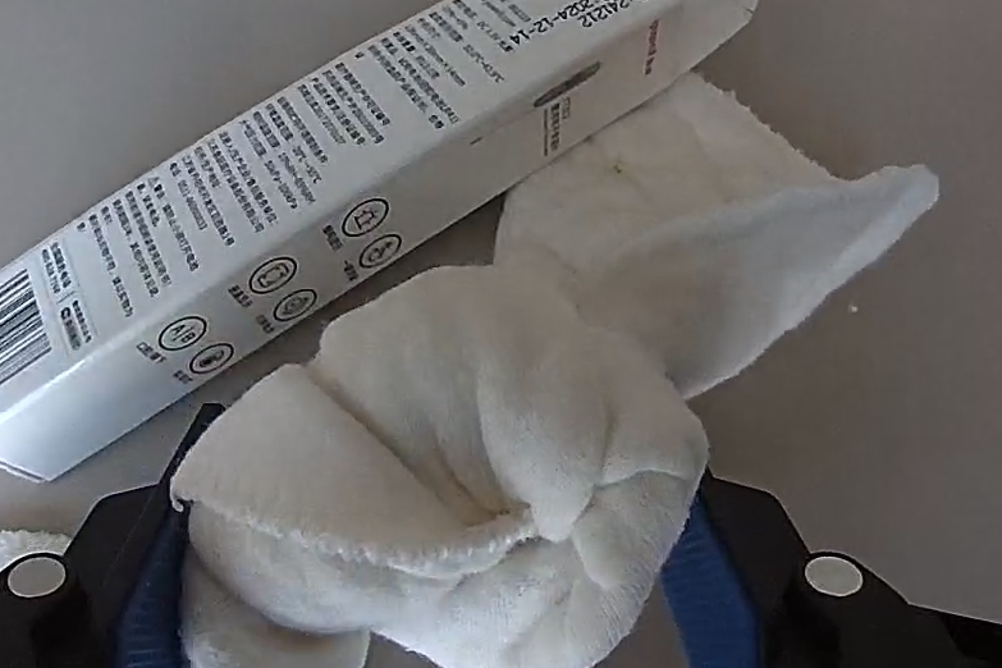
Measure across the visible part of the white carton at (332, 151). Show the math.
True span ≈ 3.4 cm
Edge pixels: (290, 86), (399, 255)
Span in the image = √((399 − 290)² + (255 − 86)²) = 201 px
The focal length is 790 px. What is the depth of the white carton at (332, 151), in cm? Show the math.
Distance = focal length × true span ÷ span in the image = 790 × 3.4 ÷ 201 = 13.4 cm
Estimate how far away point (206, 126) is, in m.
0.17
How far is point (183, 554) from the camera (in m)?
0.09
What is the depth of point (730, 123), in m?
0.15
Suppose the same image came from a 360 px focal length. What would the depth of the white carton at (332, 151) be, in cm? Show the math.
Distance = focal length × true span ÷ span in the image = 360 × 3.4 ÷ 201 = 6.1 cm
